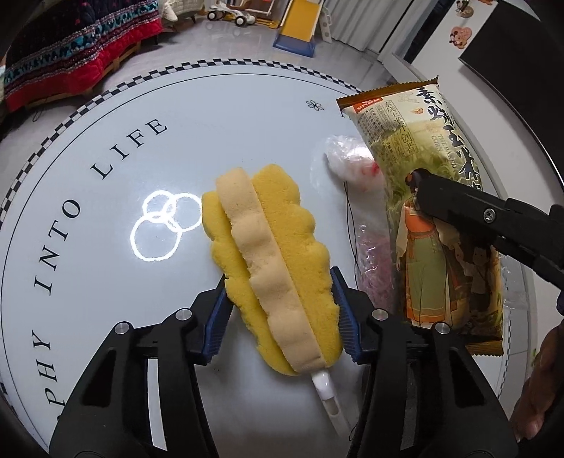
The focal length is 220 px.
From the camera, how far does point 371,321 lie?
7.4cm

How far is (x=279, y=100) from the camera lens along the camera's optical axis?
23.7cm

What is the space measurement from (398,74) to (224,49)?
154.8 centimetres

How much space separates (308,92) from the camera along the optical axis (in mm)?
268

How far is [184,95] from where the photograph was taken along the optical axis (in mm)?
196

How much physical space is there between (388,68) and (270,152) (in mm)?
2372

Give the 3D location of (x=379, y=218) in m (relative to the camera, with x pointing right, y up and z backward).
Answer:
(0.093, 0.006, -0.197)

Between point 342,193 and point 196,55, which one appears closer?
point 342,193

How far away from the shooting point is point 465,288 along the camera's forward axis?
0.067 meters

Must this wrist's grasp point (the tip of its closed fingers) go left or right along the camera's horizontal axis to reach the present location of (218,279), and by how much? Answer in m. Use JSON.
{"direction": "left", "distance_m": 0.041}

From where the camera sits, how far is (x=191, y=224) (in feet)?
0.458

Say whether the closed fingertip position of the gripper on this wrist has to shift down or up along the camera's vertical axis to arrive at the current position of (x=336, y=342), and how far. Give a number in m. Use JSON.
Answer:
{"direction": "down", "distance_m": 0.020}

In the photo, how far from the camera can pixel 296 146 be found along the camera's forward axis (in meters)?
0.205

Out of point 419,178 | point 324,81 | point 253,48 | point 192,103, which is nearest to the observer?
point 419,178

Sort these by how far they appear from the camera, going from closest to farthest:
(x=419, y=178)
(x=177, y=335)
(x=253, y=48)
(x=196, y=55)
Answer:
(x=177, y=335), (x=419, y=178), (x=196, y=55), (x=253, y=48)

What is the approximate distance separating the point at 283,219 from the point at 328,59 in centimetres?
225.8

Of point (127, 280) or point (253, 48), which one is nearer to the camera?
point (127, 280)

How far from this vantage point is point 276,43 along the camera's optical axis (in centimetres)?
140.5

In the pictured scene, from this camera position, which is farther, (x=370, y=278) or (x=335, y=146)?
(x=335, y=146)

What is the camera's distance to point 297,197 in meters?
0.101

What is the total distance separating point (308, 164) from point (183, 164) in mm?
112

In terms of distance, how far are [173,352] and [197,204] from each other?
11.0 centimetres

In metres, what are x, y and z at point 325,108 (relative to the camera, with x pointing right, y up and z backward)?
(0.056, 0.156, -0.260)

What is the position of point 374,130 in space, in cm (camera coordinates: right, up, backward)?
(5.3, 5.5, -11.2)

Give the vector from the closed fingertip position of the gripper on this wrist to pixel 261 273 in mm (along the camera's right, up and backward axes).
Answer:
(-9, 15, 43)

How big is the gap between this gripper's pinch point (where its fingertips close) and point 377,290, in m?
0.082

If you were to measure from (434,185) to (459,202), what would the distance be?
0.016 metres
